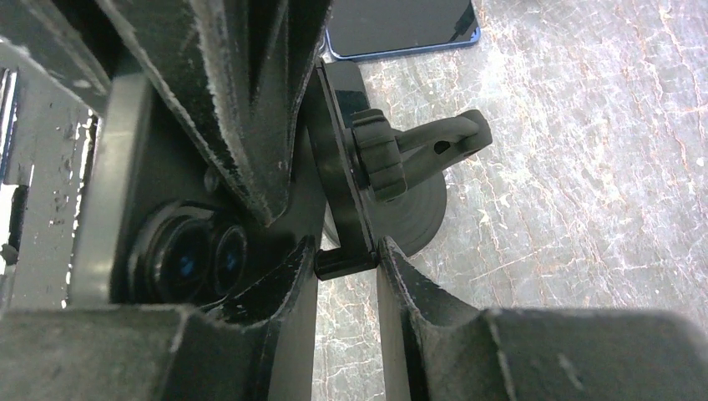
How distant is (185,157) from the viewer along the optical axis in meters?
0.066

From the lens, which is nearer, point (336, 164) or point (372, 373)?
point (336, 164)

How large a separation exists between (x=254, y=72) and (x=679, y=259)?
411 mm

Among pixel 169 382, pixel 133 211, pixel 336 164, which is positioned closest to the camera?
pixel 169 382

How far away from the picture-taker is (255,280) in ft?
0.337

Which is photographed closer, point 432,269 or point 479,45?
point 432,269

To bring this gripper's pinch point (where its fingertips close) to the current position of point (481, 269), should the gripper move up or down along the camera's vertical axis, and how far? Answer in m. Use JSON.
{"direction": "down", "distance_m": 0.041}

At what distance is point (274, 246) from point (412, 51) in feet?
0.924

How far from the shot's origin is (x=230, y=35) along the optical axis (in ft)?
0.164

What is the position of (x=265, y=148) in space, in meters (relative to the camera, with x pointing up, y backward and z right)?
(0.012, -0.079, -0.019)

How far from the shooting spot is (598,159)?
33.4 centimetres

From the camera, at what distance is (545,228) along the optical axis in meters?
0.317

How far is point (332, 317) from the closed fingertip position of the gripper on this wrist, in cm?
15.8

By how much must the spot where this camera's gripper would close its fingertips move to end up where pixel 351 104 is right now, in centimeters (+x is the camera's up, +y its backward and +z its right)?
(10.3, -16.9, 0.1)

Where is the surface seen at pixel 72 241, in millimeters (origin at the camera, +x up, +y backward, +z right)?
(-32, -283, -222)

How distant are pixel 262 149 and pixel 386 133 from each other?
6.1 centimetres

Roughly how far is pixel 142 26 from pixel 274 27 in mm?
25

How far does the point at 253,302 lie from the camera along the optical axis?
81mm

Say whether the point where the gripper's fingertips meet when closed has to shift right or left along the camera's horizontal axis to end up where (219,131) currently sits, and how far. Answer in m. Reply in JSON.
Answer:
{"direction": "left", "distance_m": 0.022}

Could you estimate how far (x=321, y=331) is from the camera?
285 mm

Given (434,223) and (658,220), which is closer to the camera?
(434,223)

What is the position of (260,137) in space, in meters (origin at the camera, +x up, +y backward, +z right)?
(0.013, -0.075, -0.019)

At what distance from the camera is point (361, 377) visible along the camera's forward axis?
281 mm

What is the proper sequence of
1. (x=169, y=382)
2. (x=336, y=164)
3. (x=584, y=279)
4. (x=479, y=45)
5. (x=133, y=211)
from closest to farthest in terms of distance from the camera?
(x=169, y=382), (x=133, y=211), (x=336, y=164), (x=584, y=279), (x=479, y=45)

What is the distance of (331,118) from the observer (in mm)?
124

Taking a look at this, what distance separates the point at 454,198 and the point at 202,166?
0.890ft

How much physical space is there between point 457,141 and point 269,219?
0.090 metres
